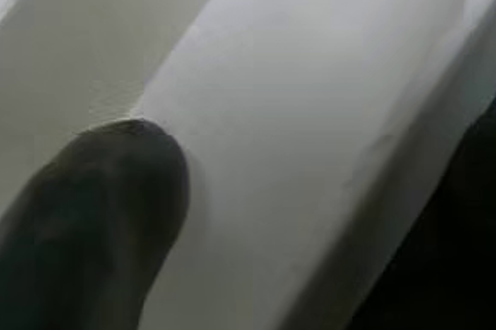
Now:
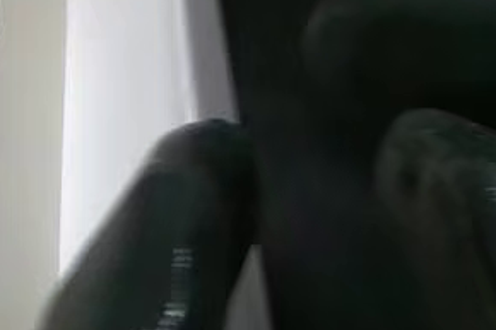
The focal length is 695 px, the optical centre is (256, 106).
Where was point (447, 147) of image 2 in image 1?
on the gripper
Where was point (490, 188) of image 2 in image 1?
on the gripper
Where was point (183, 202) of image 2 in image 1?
on the gripper
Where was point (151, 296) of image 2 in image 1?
on the gripper
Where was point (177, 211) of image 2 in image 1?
on the gripper
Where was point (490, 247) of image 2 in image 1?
on the gripper
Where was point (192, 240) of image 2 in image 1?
on the gripper
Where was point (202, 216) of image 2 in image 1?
on the gripper
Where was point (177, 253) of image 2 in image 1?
on the gripper
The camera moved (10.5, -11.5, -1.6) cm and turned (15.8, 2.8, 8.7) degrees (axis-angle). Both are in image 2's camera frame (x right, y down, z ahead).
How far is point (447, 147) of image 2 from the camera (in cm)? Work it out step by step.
Match in image 1: it moves with the camera, so can't triangulate
Depth by eye ~ 8.0 cm
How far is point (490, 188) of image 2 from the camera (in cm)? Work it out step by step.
Match in image 1: it moves with the camera, so can't triangulate
Depth by eye ~ 6.8 cm
